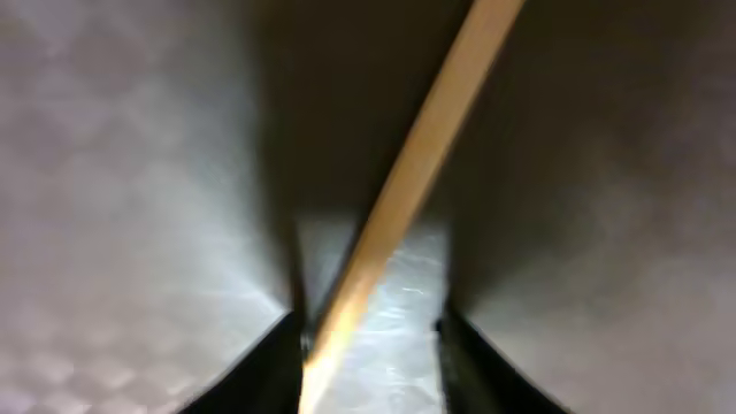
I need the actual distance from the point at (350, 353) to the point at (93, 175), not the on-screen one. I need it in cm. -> ~7.5 cm.
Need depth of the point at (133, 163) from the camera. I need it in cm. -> ~8.0 cm.
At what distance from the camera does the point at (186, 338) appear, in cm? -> ~10.3 cm.
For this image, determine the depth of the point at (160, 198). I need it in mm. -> ~83 mm.
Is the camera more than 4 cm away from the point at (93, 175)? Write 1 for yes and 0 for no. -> 1
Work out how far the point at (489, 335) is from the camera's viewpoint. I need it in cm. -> ~9.7 cm.
